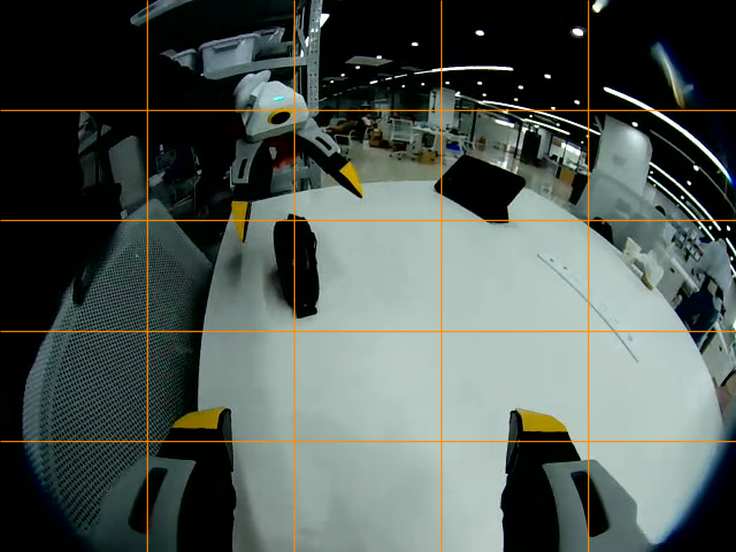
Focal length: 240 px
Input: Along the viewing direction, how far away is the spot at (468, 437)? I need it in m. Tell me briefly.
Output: Around 0.169 m.
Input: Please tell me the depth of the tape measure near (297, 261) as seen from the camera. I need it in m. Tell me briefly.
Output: 0.262 m from the camera.
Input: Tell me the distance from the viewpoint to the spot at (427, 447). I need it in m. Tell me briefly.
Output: Maybe 0.165 m.
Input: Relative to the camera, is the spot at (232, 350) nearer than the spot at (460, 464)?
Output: Nope
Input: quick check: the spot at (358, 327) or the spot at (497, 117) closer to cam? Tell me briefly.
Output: That would be the spot at (358, 327).
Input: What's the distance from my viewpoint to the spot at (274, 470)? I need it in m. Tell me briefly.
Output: 0.143 m from the camera.
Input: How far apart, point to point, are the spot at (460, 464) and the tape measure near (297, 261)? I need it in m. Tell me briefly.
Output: Somewhere around 0.257 m.
